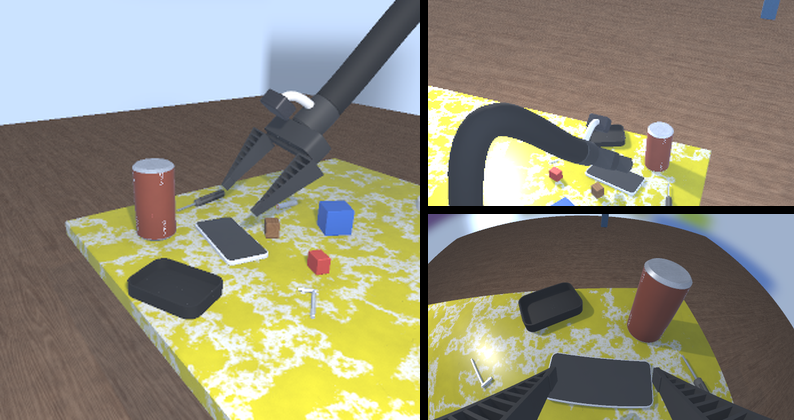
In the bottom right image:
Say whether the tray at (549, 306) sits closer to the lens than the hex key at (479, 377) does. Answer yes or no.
no
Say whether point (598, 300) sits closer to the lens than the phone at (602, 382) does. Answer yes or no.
no
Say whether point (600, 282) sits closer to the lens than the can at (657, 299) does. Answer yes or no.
no
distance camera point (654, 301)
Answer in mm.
~178 millimeters
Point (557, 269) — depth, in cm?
~159.0 centimeters
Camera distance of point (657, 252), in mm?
~2236 millimeters
